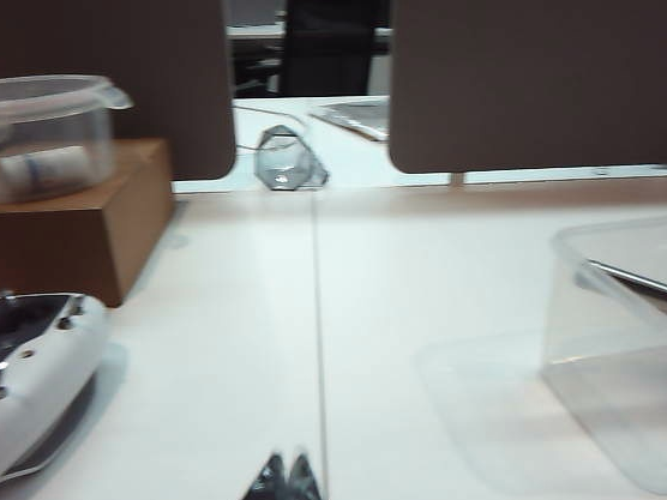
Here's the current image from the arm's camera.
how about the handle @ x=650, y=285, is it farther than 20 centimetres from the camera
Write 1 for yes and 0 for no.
1
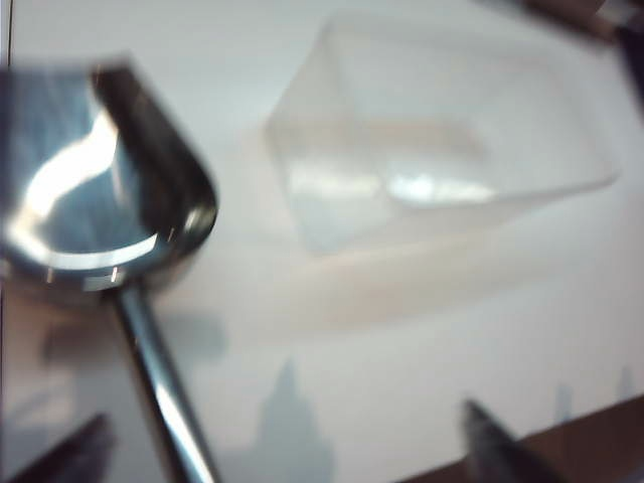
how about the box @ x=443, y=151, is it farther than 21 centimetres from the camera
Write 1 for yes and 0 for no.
1
